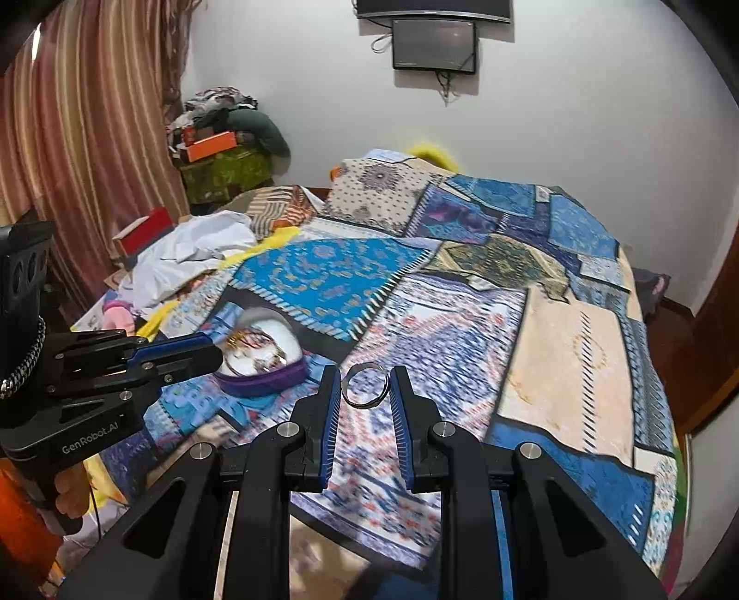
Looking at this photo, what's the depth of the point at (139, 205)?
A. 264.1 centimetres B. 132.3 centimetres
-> B
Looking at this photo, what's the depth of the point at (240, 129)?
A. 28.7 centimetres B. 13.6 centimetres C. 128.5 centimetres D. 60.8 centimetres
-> C
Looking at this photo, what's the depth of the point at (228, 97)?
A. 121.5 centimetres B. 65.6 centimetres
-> A
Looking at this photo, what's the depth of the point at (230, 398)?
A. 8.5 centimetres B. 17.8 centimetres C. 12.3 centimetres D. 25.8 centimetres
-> D
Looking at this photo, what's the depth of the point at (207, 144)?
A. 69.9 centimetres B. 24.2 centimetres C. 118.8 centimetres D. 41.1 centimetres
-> C
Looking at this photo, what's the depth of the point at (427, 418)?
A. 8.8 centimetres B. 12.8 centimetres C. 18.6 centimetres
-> A
